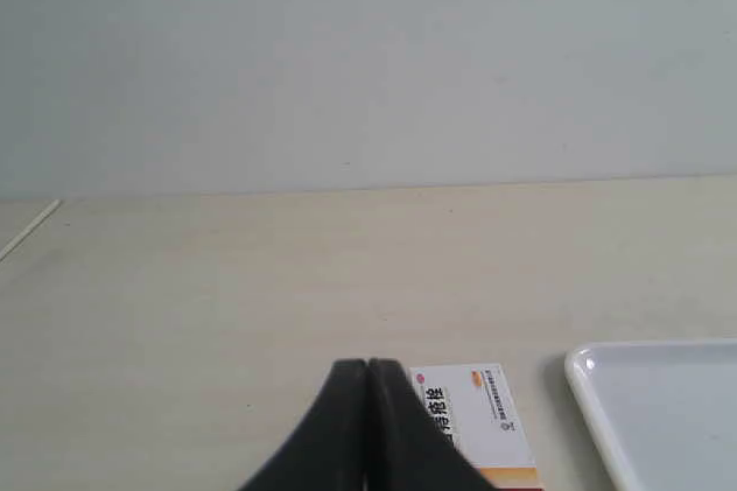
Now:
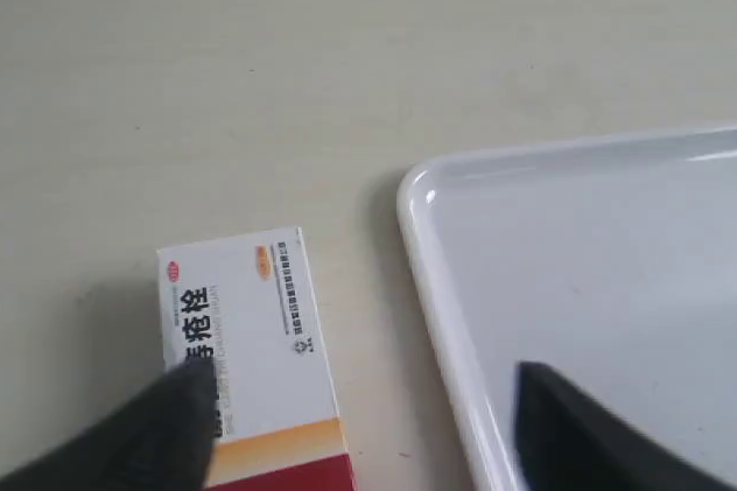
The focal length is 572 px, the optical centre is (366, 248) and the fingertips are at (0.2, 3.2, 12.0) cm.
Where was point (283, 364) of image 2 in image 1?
[495, 434]
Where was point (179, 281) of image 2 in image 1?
[424, 383]
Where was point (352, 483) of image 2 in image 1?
out of view
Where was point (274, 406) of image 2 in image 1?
[491, 454]
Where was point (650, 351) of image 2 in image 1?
out of view
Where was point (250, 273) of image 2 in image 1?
[468, 384]
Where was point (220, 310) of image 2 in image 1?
[451, 400]
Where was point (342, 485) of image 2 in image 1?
out of view
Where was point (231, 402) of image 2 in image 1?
[463, 448]
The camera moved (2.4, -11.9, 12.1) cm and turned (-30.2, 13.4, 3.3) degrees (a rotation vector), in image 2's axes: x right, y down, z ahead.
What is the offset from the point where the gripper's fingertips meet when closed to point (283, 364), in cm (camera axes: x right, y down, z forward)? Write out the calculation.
In image 1: (495, 434)
Lens distortion: small
With the camera's turn undone = (495, 434) rotated by (30.2, -13.4, -3.3) degrees = (356, 119)
Shift in y = 119 - 364 = -245 px
Pixels from centre = 119 - 248 = -129 px
Depth = (focal length * move down - pixels from centre * move ahead) / shift = (572 * (-11.9) - (-129) * 12.1) / (-245) = (-6806.8 - (-1560.9)) / (-245) = -5245.9 / (-245) = 21.4 cm
Right of the camera = (x - centre x) * depth / focal length = (283 - 366) * 21.4 / 572 = -3.1 cm
Down from the camera = (y - centre y) * depth / focal length = (364 - 248) * 21.4 / 572 = 4.3 cm
Offset = (right, down, depth) - fingertips = (-3.1, 4.3, 21.4) - (0.2, 3.2, 12.0) = (-3.3, 1.1, 9.4) cm
Is that point where the fingertips would close? no
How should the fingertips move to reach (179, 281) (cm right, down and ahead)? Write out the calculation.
In image 1: (424, 383)
Lens distortion: small
With the camera's turn undone = (424, 383) rotated by (30.2, -13.4, -3.3) degrees = (285, 73)
Shift in y = 73 - 281 = -208 px
Pixels from centre = 73 - 248 = -175 px
Depth = (focal length * move down - pixels from centre * move ahead) / shift = (572 * (-11.9) - (-175) * 12.1) / (-208) = (-6806.8 - (-2117.5)) / (-208) = -4689.3 / (-208) = 22.5 cm
Right of the camera = (x - centre x) * depth / focal length = (179 - 366) * 22.5 / 572 = -7.4 cm
Down from the camera = (y - centre y) * depth / focal length = (281 - 248) * 22.5 / 572 = 1.3 cm
Offset = (right, down, depth) - fingertips = (-7.4, 1.3, 22.5) - (0.2, 3.2, 12.0) = (-7.6, -1.9, 10.5) cm
Is that point where the fingertips would close? no
